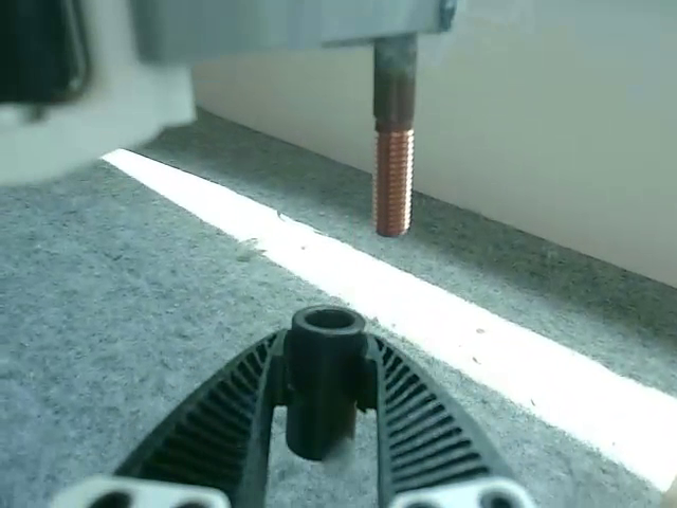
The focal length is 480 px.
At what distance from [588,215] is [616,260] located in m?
0.049

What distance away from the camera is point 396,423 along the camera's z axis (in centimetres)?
9.3

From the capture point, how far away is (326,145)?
0.577m

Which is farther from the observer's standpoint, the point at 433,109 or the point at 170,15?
the point at 433,109

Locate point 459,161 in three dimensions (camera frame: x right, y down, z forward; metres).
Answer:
(0.111, -0.095, 0.486)

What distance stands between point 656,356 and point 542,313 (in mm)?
79

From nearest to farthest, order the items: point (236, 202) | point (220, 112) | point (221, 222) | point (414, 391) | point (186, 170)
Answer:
point (414, 391) < point (221, 222) < point (236, 202) < point (186, 170) < point (220, 112)

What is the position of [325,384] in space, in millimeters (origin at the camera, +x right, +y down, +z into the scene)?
(-6, 31, 115)

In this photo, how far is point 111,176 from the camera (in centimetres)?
47.5

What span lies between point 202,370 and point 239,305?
2.45 inches

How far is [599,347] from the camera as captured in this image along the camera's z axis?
1.105ft

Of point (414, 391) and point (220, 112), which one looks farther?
point (220, 112)

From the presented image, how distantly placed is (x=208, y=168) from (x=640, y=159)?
1.342 ft

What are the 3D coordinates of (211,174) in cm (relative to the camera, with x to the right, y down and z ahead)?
(-14.7, -8.5, 50.4)

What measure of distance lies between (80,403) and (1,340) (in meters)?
0.076

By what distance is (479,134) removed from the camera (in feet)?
1.522

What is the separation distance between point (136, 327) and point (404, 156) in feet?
0.807

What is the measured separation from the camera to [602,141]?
40.5cm

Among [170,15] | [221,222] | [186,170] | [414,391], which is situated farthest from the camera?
[186,170]

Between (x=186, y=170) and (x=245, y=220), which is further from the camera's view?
(x=186, y=170)

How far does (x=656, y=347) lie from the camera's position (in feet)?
1.127

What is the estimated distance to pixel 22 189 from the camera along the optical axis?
43.4 cm

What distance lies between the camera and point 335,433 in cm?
12.0
